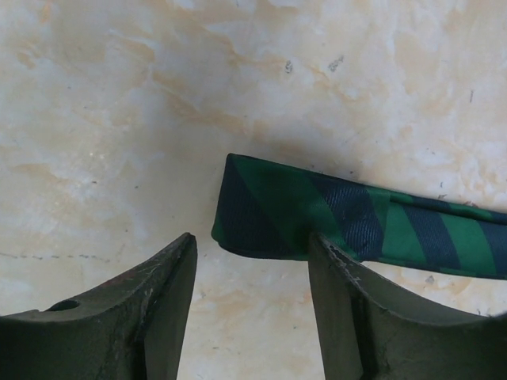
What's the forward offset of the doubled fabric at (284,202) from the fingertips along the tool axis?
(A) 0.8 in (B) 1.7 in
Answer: (A)
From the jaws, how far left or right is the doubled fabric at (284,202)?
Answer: 0.6 in right
